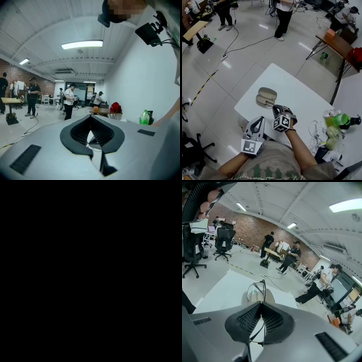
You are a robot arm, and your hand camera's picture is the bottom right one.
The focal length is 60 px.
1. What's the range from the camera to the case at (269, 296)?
0.31 m.
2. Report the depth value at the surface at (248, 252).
Around 3.00 m.
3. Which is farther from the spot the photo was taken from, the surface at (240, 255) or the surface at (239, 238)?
The surface at (239, 238) is farther.
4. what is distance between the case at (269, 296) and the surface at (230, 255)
I get 2.25 m.
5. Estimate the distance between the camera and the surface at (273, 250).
4.45 m or so.
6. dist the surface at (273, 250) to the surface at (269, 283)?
I'd say 3.39 m.
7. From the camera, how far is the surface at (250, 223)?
I'd say 3.38 m.
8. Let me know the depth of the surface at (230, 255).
About 1.77 m.
